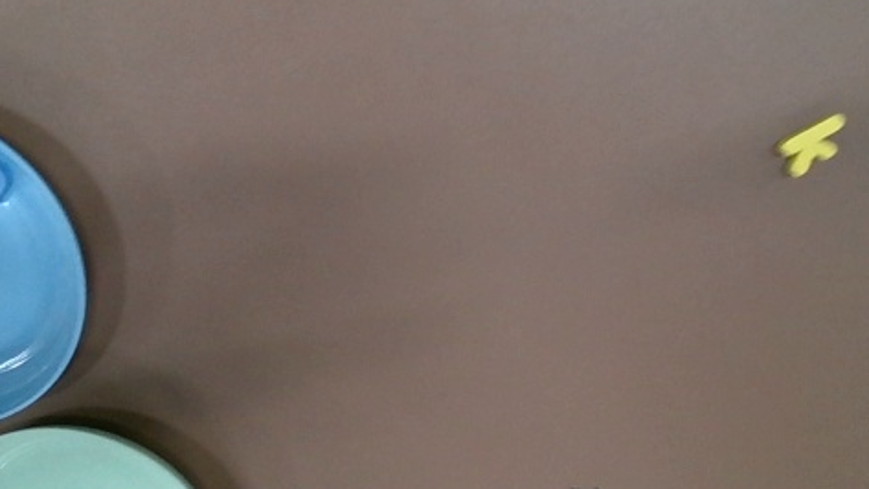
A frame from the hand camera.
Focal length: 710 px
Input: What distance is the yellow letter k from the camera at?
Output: approx. 15.3 in
